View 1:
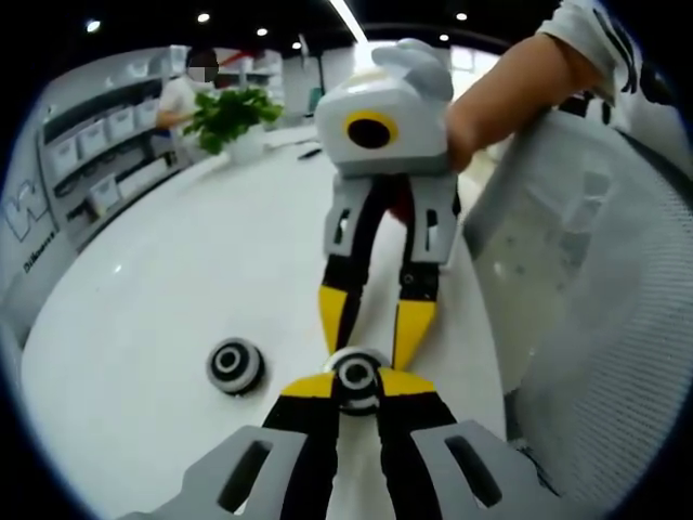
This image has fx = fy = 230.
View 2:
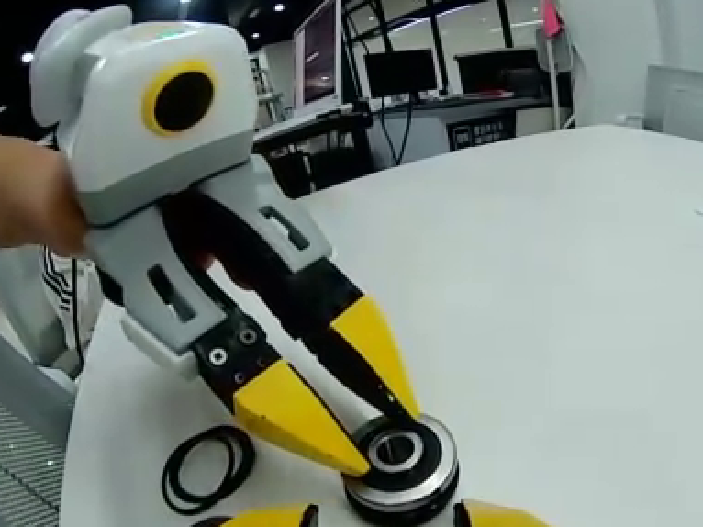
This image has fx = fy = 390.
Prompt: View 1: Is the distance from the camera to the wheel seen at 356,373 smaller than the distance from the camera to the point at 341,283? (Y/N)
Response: Y

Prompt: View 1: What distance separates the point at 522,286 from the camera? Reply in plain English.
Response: Close to 1.219 m.

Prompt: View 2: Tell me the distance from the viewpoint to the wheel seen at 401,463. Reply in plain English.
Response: Depth: 0.115 m.

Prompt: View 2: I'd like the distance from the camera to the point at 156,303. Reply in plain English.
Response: I'd estimate 0.119 m.

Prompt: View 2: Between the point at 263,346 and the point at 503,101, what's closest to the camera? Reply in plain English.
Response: The nearer one is the point at 263,346.

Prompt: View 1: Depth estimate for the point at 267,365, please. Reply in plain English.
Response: Somewhere near 0.147 m.

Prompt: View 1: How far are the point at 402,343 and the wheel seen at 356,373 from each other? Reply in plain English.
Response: Estimated: 0.032 m.

